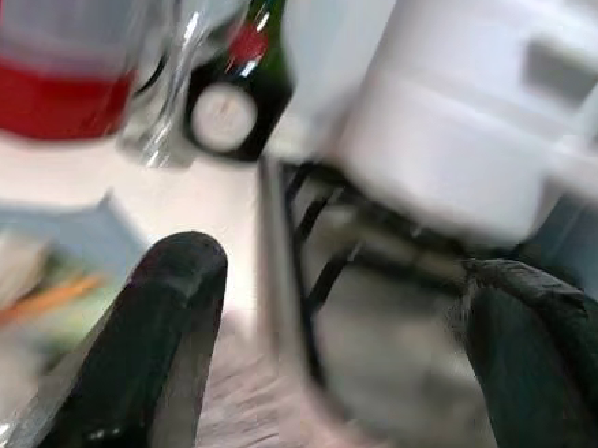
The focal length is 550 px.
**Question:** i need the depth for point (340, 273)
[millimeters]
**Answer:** 327

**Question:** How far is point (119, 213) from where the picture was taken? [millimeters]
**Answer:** 337

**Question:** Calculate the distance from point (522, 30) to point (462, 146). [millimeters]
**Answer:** 81

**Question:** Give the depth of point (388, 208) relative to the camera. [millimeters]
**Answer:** 407

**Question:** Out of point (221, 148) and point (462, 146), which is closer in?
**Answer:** point (462, 146)

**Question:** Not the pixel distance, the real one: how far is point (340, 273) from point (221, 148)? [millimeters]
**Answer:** 208

